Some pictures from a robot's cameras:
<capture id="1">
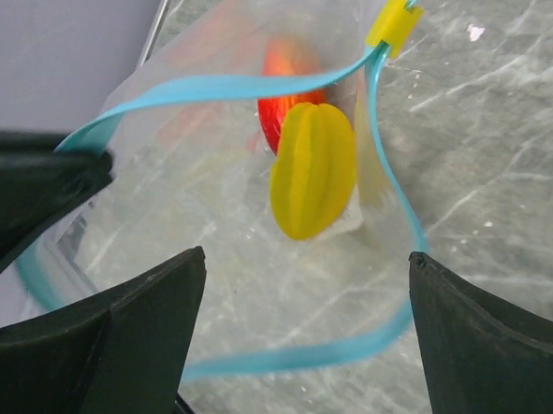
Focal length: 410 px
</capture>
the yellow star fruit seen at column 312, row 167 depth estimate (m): 0.27
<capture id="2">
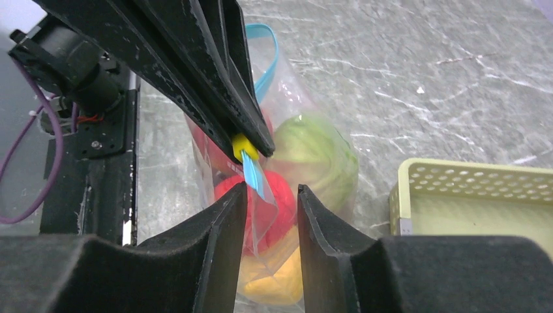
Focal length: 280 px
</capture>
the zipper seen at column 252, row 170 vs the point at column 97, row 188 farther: point at column 97, row 188
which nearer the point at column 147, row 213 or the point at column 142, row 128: point at column 147, row 213
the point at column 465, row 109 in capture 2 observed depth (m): 0.41
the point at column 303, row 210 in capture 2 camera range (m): 0.11
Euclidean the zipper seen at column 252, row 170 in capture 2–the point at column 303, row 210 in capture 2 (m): 0.03
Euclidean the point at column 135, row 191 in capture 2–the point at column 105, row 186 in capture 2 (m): 0.05
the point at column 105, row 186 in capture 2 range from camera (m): 0.39
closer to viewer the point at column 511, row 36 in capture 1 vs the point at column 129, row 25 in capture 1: point at column 511, row 36 in capture 1
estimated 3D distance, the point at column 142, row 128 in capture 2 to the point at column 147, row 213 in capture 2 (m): 0.14
